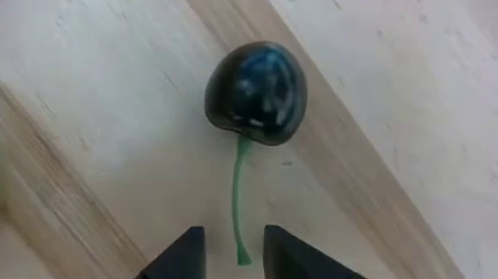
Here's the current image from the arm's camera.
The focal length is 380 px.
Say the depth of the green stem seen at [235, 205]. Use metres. 0.108 m.
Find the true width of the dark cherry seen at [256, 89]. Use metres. 0.024 m.
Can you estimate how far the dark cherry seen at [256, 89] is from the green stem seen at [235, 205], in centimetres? 3.5 cm.
